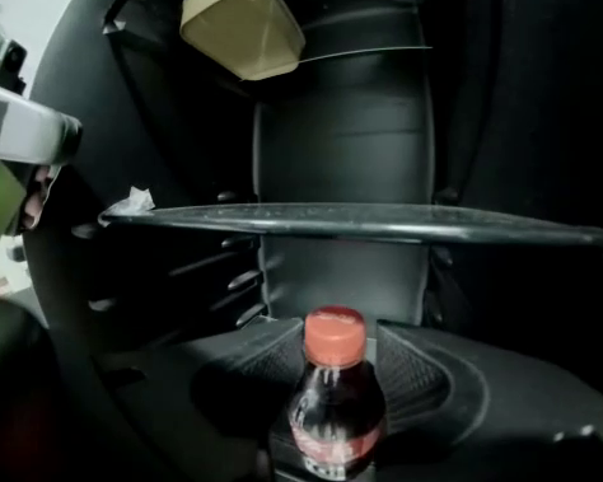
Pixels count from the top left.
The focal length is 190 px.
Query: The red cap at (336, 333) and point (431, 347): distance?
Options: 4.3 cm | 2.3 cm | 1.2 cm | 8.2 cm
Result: 4.3 cm
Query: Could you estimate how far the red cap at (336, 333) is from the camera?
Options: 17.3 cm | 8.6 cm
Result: 8.6 cm
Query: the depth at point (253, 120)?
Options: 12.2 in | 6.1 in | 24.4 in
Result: 12.2 in
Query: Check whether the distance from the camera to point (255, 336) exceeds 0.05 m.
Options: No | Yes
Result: Yes
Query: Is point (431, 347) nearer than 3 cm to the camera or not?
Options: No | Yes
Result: No
